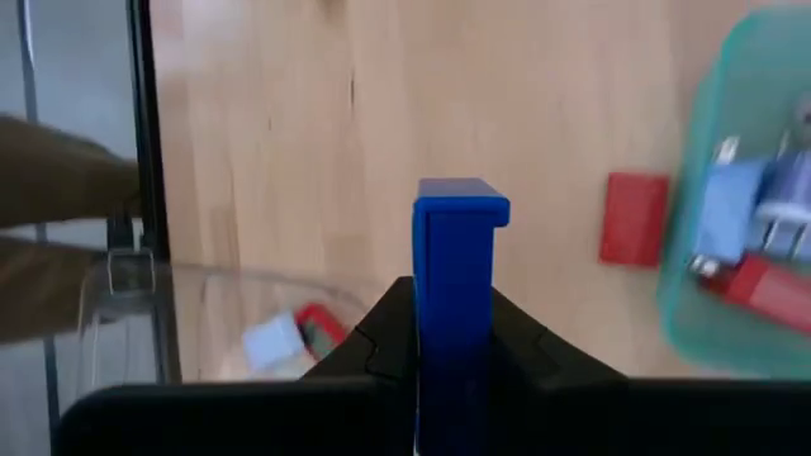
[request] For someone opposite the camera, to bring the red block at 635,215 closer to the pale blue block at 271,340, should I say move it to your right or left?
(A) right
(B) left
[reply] (A)
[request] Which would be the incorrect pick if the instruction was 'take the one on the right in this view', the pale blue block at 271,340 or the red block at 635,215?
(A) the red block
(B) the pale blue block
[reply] (B)
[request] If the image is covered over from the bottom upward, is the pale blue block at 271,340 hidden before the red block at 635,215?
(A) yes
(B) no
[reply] (A)
